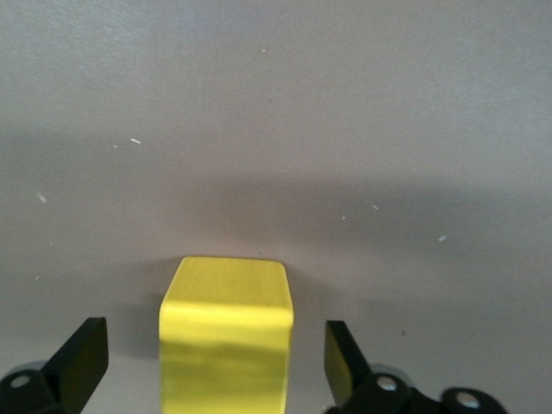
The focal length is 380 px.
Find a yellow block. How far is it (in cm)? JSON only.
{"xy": [226, 323], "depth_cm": 13.8}
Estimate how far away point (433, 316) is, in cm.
18.9
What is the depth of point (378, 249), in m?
0.182
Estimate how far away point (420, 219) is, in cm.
17.8
